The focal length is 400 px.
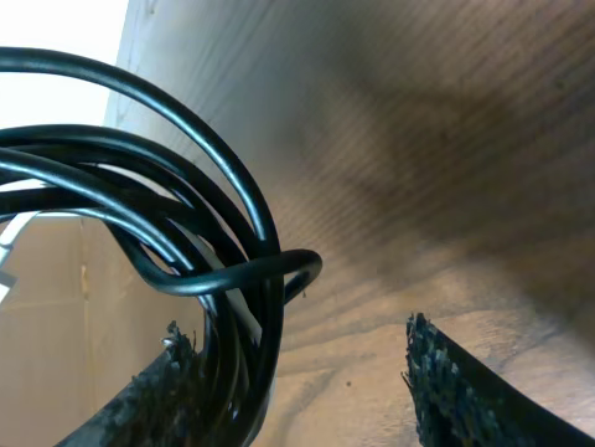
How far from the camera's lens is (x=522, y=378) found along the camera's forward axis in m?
0.11

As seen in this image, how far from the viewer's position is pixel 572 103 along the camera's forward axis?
0.10m

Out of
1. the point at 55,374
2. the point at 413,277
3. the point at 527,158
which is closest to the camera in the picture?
the point at 527,158

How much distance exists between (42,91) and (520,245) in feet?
2.45

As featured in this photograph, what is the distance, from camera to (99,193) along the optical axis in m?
0.09

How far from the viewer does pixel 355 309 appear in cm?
17.3

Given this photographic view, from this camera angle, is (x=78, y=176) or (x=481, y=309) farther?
(x=481, y=309)

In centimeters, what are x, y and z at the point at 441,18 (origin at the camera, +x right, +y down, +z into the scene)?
(4.9, -6.9, 13.5)

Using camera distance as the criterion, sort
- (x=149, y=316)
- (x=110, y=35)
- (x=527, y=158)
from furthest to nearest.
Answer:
(x=110, y=35) > (x=149, y=316) > (x=527, y=158)

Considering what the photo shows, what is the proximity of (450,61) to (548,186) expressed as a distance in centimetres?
5.3

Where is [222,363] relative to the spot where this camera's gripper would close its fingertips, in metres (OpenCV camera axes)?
(-0.018, 0.000, 0.005)

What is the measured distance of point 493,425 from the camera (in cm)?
5.8

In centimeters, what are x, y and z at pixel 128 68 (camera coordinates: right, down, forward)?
(-23.2, -21.2, 54.6)

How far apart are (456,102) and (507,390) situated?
9.6cm

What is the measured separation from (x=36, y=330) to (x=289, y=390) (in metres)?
0.87

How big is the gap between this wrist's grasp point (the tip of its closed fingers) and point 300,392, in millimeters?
125

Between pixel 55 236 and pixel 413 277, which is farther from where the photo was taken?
pixel 55 236

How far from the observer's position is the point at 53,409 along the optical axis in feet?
2.66

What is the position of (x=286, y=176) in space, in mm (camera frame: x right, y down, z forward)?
(-6, -25, 215)

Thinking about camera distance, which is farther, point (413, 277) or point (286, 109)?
point (286, 109)

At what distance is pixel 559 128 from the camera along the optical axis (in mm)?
106

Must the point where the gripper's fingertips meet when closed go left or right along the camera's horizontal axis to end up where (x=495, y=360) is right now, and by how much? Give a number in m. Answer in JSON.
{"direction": "right", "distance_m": 0.061}

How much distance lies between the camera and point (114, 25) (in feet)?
1.87

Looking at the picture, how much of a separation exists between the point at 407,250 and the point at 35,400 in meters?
0.94

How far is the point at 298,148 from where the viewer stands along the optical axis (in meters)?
0.21

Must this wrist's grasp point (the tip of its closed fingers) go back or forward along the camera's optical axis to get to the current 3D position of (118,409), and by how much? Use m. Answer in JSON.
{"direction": "back", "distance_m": 0.028}

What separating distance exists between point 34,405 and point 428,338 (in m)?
0.97
